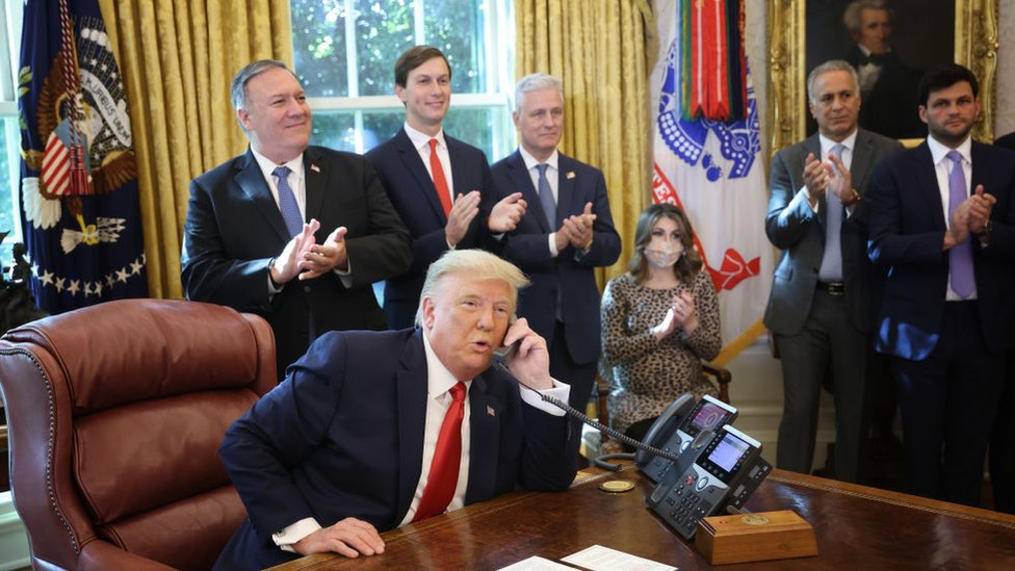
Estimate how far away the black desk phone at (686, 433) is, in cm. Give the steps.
Edge pixels: (638, 470), (724, 402)
Real size parallel to the image plane ≈ 24.7 cm
Apparent size = √((724 − 638)² + (470 − 402)²) = 110 px
Focal length ≈ 980 px
Depth = focal length × real size / apparent size = 980 × 24.7 / 110 = 220.1 cm
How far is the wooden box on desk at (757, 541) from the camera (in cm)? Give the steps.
Edge pixels: (694, 542), (814, 532)
Real size parallel to the image plane ≈ 22.4 cm
Apparent size = √((814 − 694)² + (542 − 532)²) = 120 px
Depth = focal length × real size / apparent size = 980 × 22.4 / 120 = 182.9 cm
